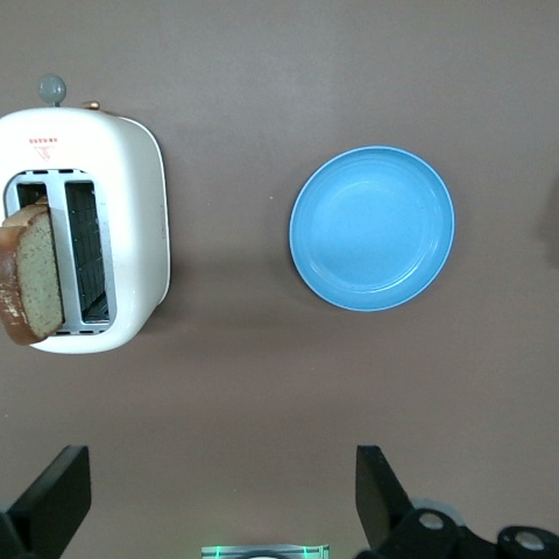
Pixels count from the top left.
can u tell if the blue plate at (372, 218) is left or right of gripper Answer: The blue plate at (372, 218)? right.
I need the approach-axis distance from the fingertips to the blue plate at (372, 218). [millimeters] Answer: Still 401 mm.
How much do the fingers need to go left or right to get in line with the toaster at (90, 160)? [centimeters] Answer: From here, 12.8 cm to the left.
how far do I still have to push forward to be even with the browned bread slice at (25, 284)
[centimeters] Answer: Something like 18.7 cm.
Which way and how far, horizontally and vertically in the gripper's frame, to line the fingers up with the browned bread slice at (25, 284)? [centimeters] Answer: You'd move 16.6 cm to the left and 4.6 cm up.
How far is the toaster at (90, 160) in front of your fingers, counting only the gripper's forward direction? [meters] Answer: The toaster at (90, 160) is 0.230 m ahead.
